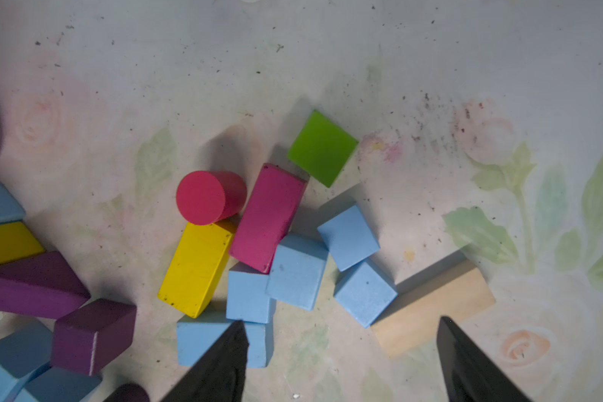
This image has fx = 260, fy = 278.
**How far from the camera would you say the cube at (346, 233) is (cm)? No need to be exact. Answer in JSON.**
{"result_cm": 16}

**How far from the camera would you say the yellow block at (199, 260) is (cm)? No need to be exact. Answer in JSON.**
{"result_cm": 16}

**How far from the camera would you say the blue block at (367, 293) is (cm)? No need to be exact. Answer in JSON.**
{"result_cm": 16}

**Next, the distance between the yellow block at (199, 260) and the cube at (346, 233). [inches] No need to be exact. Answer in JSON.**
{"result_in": 4}

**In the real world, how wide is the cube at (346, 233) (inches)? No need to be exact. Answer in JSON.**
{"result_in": 1}

